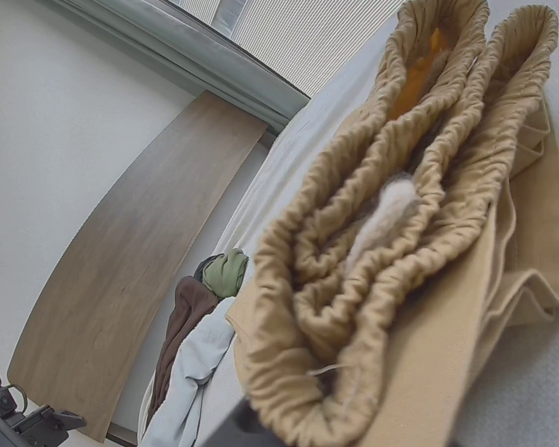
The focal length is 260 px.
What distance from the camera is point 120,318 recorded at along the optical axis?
2.599ft

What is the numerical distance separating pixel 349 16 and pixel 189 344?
113.3 centimetres

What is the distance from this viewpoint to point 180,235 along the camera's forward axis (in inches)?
37.93

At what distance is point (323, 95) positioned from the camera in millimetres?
794

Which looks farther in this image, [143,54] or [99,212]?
[143,54]

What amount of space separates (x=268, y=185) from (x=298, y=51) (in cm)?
75.5

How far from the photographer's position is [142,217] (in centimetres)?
93.4

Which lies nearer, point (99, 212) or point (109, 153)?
point (99, 212)

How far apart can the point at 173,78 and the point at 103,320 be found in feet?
3.835

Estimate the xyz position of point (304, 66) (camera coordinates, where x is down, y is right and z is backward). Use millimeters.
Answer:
(-717, 96, -1045)

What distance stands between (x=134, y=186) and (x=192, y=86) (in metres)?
0.631

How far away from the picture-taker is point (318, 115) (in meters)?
0.628

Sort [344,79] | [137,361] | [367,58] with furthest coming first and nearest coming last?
[137,361], [344,79], [367,58]

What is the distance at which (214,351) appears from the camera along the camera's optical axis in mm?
332

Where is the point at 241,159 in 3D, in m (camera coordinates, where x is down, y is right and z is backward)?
(-0.294, -0.181, -1.171)

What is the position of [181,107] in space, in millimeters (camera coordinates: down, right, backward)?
(-585, -523, -1239)

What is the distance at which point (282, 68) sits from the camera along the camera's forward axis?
3.626ft

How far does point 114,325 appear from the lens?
778 millimetres

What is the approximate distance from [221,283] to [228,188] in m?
0.765

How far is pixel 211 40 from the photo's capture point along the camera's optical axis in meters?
1.002

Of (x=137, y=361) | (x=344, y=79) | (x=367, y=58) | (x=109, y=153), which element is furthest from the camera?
(x=109, y=153)

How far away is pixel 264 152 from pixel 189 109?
42.7cm

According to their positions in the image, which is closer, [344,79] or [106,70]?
[344,79]
